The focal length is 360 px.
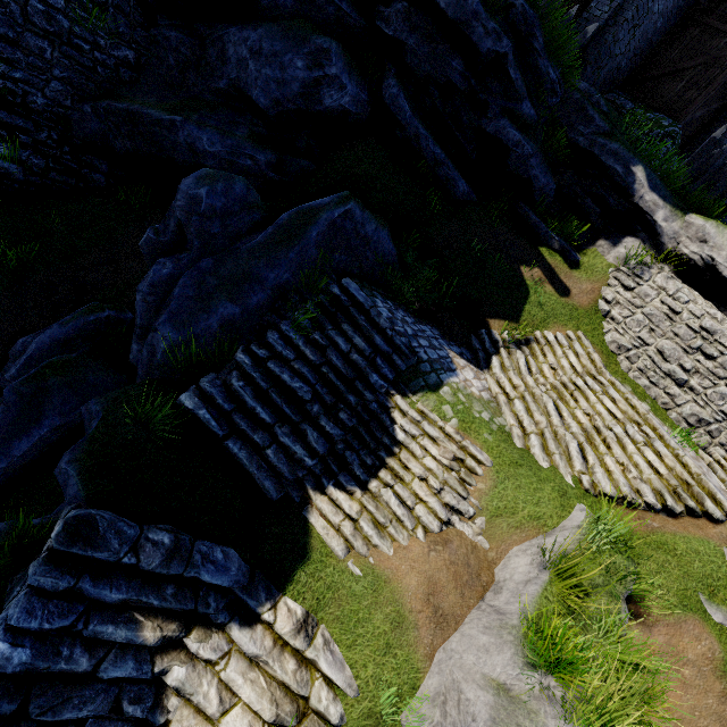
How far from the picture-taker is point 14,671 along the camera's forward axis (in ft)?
11.3

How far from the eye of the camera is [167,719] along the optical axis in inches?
158

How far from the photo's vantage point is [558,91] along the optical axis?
994cm

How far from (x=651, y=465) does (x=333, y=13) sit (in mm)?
12075

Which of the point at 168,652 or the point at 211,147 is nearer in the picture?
the point at 168,652

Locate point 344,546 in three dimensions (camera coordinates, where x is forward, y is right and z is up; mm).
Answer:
(5438, -280, -2744)

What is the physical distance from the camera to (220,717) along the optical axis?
4129 mm

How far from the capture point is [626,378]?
1055 cm

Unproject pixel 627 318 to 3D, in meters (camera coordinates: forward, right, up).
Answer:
(10.72, 7.79, 1.32)

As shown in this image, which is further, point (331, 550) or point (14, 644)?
point (331, 550)

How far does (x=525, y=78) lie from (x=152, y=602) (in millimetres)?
13328

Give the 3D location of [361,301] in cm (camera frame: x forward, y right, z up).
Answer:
(743, -3, 126)

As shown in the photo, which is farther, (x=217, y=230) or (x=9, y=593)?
(x=217, y=230)

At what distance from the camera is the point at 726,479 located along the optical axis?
8750mm

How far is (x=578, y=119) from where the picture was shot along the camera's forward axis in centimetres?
1048

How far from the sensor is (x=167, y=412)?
540 cm

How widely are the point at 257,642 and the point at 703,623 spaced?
6.21 metres

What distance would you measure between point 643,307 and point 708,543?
6.95m

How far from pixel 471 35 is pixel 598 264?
23.4 ft

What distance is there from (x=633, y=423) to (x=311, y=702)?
8.27 metres

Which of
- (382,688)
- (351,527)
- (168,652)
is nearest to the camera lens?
(168,652)

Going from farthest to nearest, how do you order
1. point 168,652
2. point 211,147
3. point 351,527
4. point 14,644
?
point 211,147, point 351,527, point 168,652, point 14,644

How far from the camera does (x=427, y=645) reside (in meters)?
4.75
